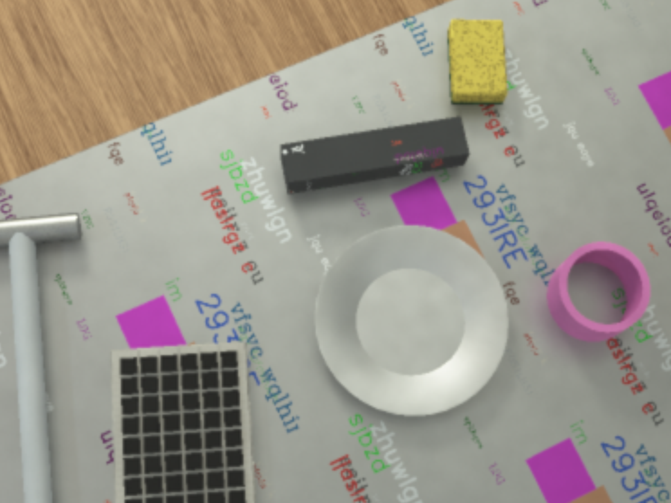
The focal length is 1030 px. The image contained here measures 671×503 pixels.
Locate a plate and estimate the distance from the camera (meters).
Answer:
(412, 320), 1.029 meters

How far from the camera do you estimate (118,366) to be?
99.1 centimetres

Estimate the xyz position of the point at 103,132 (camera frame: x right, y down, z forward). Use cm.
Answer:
(-42.4, -21.7, 192.6)

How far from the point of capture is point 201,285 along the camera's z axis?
1.032 meters

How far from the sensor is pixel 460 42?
109.2cm

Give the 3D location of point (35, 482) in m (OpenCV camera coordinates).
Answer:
(-0.275, 0.211, 0.946)

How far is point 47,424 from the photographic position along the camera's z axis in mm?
986

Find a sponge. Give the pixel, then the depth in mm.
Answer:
(477,62), 1087 mm

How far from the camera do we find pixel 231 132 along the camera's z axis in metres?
1.078

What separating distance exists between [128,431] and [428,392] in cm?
28.8

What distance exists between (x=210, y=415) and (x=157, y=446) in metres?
0.056

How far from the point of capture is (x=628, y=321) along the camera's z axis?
994 mm

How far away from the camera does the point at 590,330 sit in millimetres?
996

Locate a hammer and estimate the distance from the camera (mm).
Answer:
(29,356), 978 mm

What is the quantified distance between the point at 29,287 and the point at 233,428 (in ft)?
0.776

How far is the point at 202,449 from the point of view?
0.973 meters

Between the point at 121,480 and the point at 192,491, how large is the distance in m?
0.066
